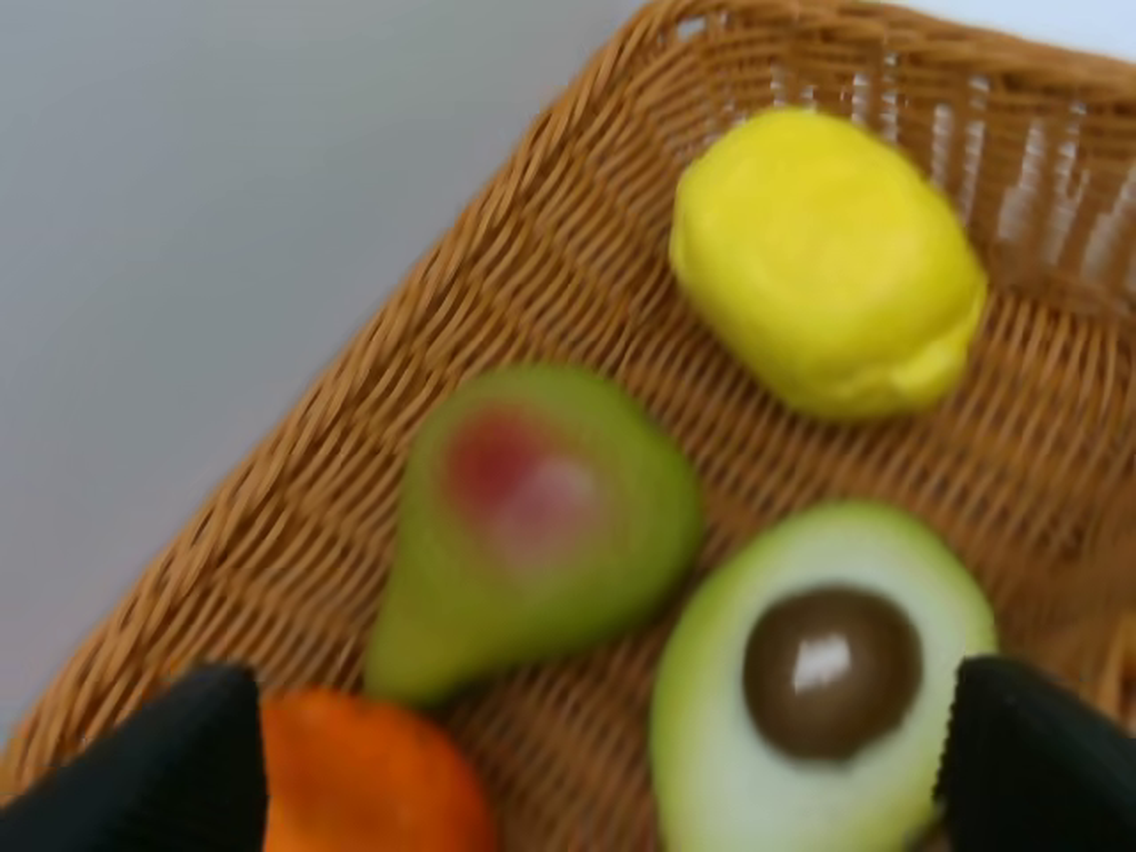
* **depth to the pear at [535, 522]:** 209 mm.
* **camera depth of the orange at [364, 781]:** 211 mm.
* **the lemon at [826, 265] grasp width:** 75 mm.
